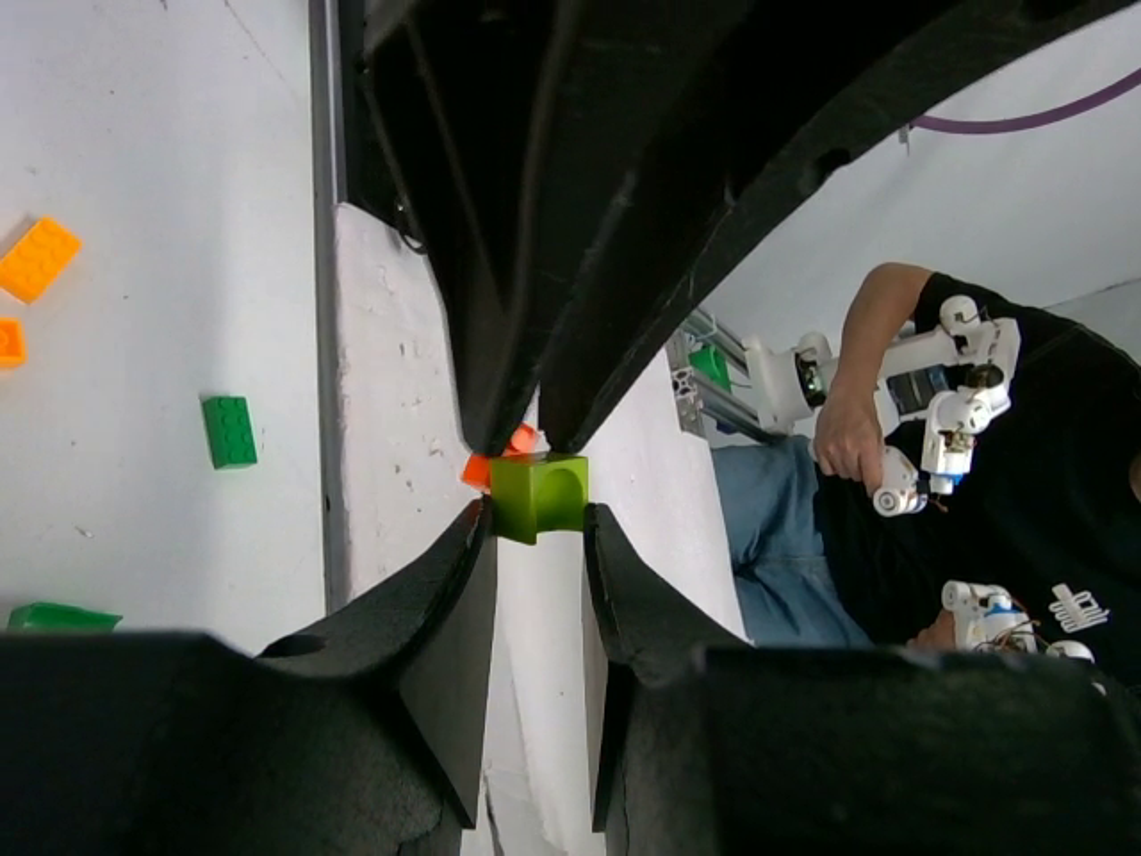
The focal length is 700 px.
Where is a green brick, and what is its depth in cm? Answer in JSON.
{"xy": [227, 414], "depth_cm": 31.0}
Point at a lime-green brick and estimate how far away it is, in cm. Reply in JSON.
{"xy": [541, 491], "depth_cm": 13.4}
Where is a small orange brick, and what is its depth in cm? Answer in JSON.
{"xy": [41, 254], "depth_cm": 26.1}
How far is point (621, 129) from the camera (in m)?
0.085
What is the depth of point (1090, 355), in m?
0.829
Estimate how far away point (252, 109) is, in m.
0.381
